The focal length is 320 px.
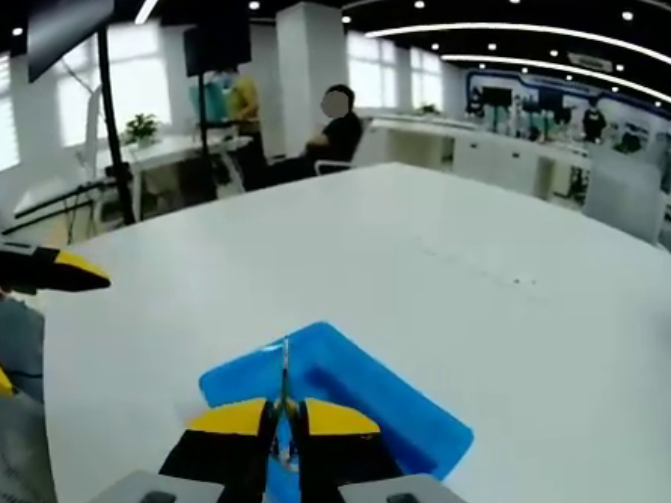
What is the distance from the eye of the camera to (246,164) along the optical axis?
252.4 centimetres

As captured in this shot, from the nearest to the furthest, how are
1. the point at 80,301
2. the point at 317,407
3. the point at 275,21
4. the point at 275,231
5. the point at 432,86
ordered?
the point at 317,407 → the point at 80,301 → the point at 275,231 → the point at 275,21 → the point at 432,86

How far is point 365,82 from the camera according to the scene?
15.740 feet

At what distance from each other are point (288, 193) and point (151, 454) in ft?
2.307

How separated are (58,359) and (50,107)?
4.077 meters

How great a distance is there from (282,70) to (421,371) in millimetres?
4347

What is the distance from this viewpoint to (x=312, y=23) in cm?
322.7

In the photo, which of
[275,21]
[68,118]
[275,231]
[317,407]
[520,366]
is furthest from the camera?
[275,21]

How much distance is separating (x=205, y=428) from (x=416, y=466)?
0.634ft

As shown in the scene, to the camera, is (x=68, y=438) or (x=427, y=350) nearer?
(x=68, y=438)

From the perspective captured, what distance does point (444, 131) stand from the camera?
9.068ft

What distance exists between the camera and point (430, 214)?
68.3 cm

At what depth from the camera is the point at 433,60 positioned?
560.7cm

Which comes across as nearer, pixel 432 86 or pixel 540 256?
pixel 540 256

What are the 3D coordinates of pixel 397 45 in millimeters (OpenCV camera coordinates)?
(1306, -3771, 4973)

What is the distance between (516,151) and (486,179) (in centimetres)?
36.6

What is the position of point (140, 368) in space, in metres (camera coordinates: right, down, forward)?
(-0.195, 0.124, 0.268)

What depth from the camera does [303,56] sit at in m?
3.393

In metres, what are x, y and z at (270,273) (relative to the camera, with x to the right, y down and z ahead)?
(-0.093, 0.032, 0.454)

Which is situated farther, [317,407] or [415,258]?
[415,258]

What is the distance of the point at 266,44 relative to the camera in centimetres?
386.6

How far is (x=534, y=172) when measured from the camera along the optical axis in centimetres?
203.3

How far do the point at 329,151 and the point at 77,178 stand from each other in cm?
168.4
